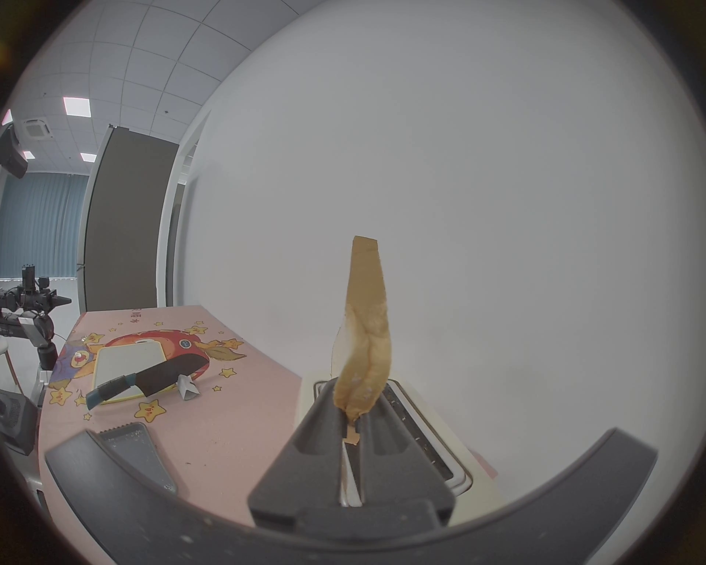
Of pixel [372, 173] and pixel [302, 273], which sits deeper in the scene?
pixel [302, 273]
For pixel [384, 131] and pixel [249, 153], whose distance to the camera is larger?
pixel [249, 153]
How far is pixel [459, 295] from where the picture was taken (mm)? Digits only.
264
What is the distance between pixel [302, 273] and pixel [249, 153], measured point to point (mm)? Digits only.
579
Is pixel [281, 258] or is pixel [439, 256] the farther one from the camera?
pixel [281, 258]
distance pixel [372, 173] and pixel [439, 256]
Answer in mm. Digits only.
206
